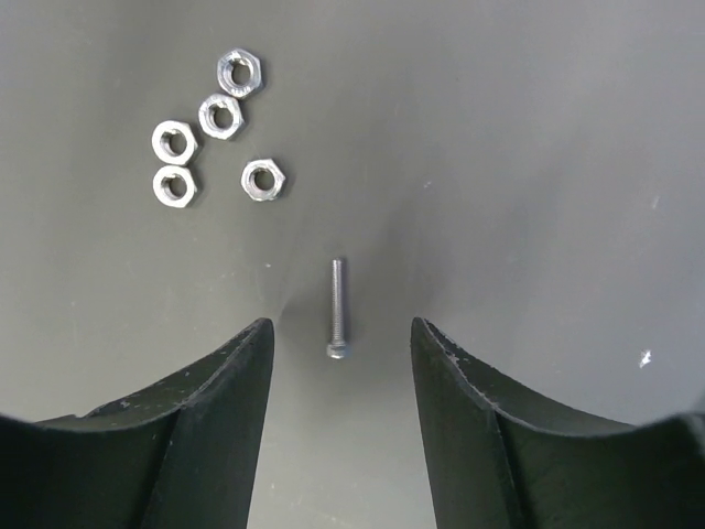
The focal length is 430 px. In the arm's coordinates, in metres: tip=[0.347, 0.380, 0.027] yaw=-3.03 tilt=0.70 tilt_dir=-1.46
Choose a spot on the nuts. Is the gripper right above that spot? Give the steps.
Nuts: pixel (221, 116)
Where the gripper would land: (341, 320)
Offset right in the picture ≈ -0.039 m
Offset up in the picture ≈ 0.070 m
Picture right, in the arm's axes = (cos(yaw), sin(yaw)) = (cos(-3.03), sin(-3.03)) = (-0.994, -0.111)
Picture up, in the arm's axes = (-sin(yaw), cos(yaw)) = (0.111, -0.994)
Move = offset right * picture right + offset up * picture up = -0.039 * (-0.994, -0.111) + 0.070 * (0.111, -0.994) = (0.047, -0.065) m
New position = tip + move = (0.347, 0.380) + (0.047, -0.065) = (0.394, 0.315) m
Length of the move = sqrt(0.047^2 + (-0.065)^2) = 0.080 m
Lined up (within 0.02 m)? 0.080 >= 0.02, so no
